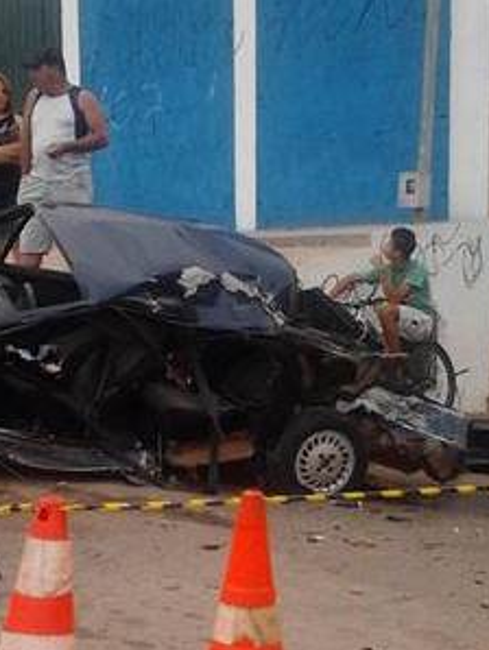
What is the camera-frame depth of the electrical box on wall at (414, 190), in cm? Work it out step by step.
Opposite edges: (413, 170), (413, 210)
Real size across the view ≈ 30.4 cm
Size in pixels = 210 - 170 = 40 px
Focal length ≈ 1550 px
Distance = focal length · real size / size in pixels = 1550 · 30.4 / 40 = 1178.0 cm
